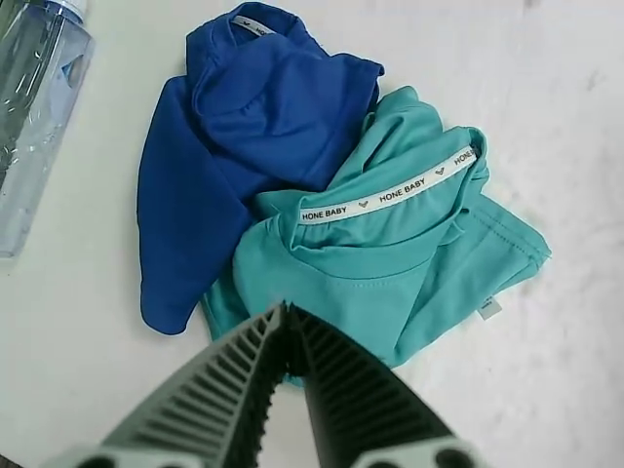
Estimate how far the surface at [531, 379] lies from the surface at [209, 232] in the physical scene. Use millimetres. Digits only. 224
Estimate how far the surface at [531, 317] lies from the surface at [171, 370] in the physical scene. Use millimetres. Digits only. 257
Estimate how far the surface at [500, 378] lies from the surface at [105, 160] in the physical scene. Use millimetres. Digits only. 350
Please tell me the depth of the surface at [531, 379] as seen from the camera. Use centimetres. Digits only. 27.3
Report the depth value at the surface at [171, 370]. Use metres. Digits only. 0.335
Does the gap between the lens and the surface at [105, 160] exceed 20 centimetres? yes
